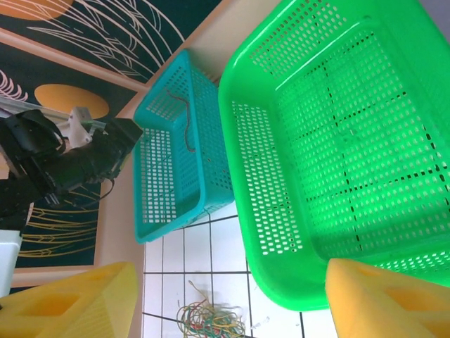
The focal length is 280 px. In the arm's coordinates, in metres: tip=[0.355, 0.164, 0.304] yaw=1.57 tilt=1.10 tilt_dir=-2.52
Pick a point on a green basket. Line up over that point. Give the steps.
Green basket: at (260, 177)
Where the gripper would land: (429, 269)
Offset right in the image ≈ -0.186 m
Offset up in the image ≈ 0.131 m
Image right, in the arm's axes = (cos(yaw), sin(yaw)) = (cos(1.57), sin(1.57)) = (0.001, 1.000)
Image up, in the arm's axes = (-sin(yaw), cos(yaw)) = (-1.000, 0.001)
Move = offset right · image right + offset up · image up = -0.186 · (0.001, 1.000) + 0.131 · (-1.000, 0.001) = (-0.131, -0.186) m
Target = tip + move = (0.355, 0.164) + (-0.131, -0.186) = (0.224, -0.022) m
Distance to move = √((-0.131)² + (-0.186)²) = 0.228 m
Lined up before moving (within 0.02 m)? 0.228 ≥ 0.02, so no
